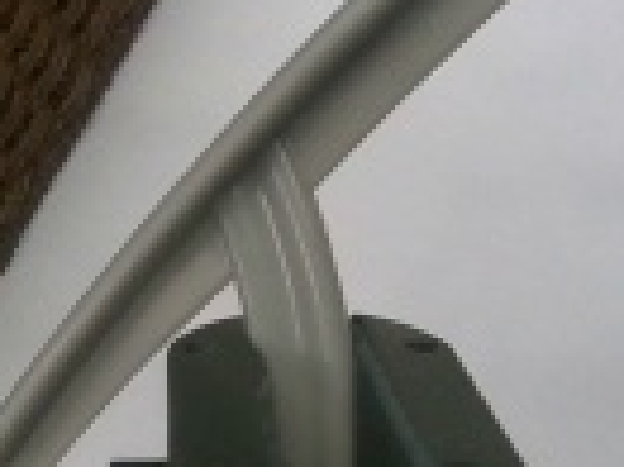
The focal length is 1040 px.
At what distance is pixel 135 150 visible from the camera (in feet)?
1.21

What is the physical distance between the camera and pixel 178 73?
38.2cm

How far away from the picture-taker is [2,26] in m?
0.35

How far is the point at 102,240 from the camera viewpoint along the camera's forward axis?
1.156 ft

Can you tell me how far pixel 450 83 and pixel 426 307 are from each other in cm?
7.8

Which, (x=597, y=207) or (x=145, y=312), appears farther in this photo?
(x=597, y=207)

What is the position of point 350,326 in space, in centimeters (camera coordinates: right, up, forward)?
(0.4, -1.0, 10.8)

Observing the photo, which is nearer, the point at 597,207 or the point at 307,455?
the point at 307,455

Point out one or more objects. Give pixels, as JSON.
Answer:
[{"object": "grey strip", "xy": [302, 436]}, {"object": "hanger", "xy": [150, 297]}]

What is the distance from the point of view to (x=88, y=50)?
0.38m

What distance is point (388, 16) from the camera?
0.10 meters

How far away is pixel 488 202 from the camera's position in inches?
12.00

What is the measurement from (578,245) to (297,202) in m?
0.20

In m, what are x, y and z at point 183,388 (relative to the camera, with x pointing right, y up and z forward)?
(-0.012, -0.014, 0.093)

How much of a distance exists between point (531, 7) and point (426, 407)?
0.27 m

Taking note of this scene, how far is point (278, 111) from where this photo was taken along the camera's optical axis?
0.10 meters

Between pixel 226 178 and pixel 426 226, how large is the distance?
0.21m
